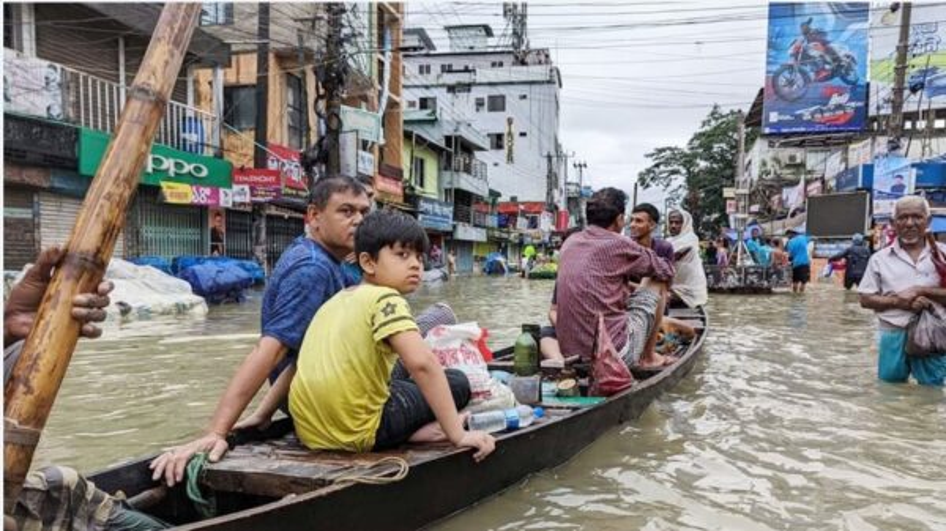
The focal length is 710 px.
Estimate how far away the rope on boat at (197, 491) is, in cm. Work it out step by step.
Opposite edges: (194, 455), (206, 518)
True size: about 27.2 cm
Size in pixels = sqrt((206 - 194)^2 + (518 - 455)^2) = 64 px
Distance from the camera = focal length * true size / size in pixels = 710 * 27.2 / 64 = 301.8 cm
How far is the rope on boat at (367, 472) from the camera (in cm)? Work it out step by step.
Opposite edges: (333, 481), (410, 465)
True size: about 32.4 cm
Size in pixels = sqrt((410 - 333)^2 + (481 - 465)^2) = 79 px
Distance from the camera = focal length * true size / size in pixels = 710 * 32.4 / 79 = 291.2 cm
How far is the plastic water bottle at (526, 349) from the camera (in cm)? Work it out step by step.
Opposite edges: (526, 323), (526, 376)
True size: about 37.5 cm
Size in pixels = 376 - 323 = 53 px
Distance from the camera = focal length * true size / size in pixels = 710 * 37.5 / 53 = 502.4 cm
